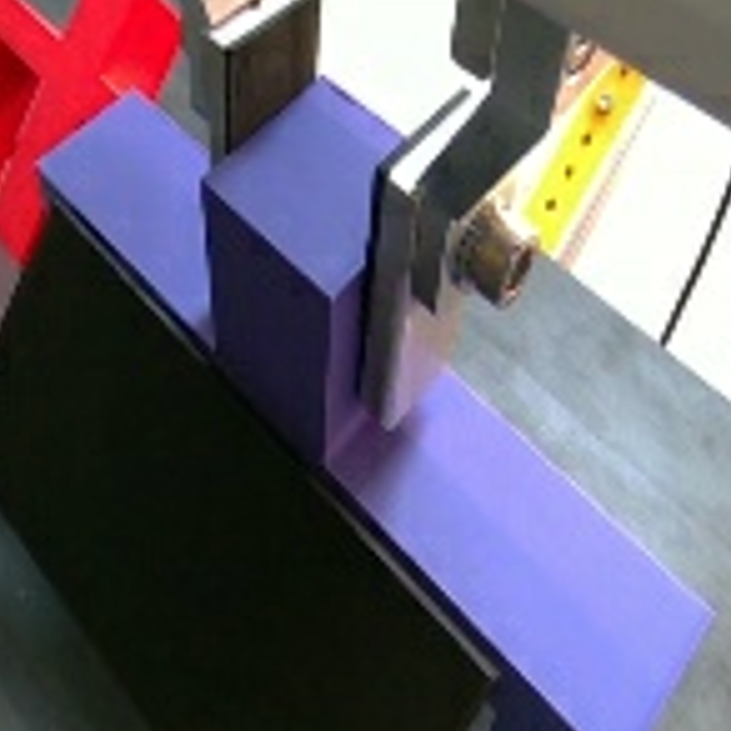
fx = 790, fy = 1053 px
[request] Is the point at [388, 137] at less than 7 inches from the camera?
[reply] yes
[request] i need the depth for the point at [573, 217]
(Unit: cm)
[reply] 56.3 centimetres
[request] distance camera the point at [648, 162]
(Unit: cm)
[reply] 61.8 centimetres
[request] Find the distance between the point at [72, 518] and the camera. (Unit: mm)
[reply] 157 millimetres
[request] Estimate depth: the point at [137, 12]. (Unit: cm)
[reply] 31.2 centimetres
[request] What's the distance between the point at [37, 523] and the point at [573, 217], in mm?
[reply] 465 millimetres
